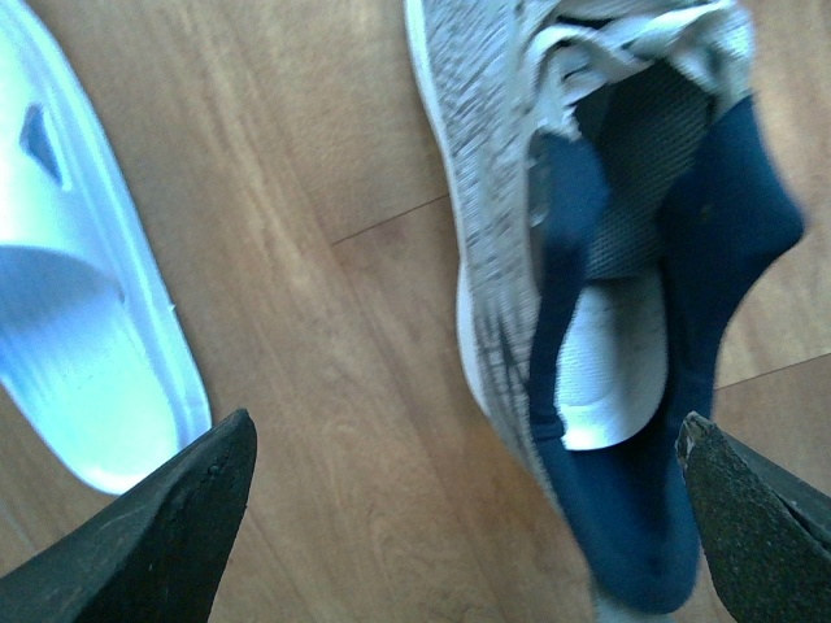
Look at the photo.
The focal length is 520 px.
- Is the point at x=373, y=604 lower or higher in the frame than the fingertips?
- In the frame, the point at x=373, y=604 appears lower than the fingertips.
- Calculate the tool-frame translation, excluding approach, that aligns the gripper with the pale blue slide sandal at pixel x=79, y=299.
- The in-plane displacement from the gripper axis to the pale blue slide sandal at pixel x=79, y=299 amounts to 15.6 centimetres left and 3.6 centimetres down.
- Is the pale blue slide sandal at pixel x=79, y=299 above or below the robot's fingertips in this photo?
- The pale blue slide sandal at pixel x=79, y=299 appears above the robot's fingertips in the photo.
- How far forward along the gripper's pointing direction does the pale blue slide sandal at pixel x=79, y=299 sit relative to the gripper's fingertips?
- The remaining forward travel before the fingers are even with the pale blue slide sandal at pixel x=79, y=299 is 12.3 centimetres.
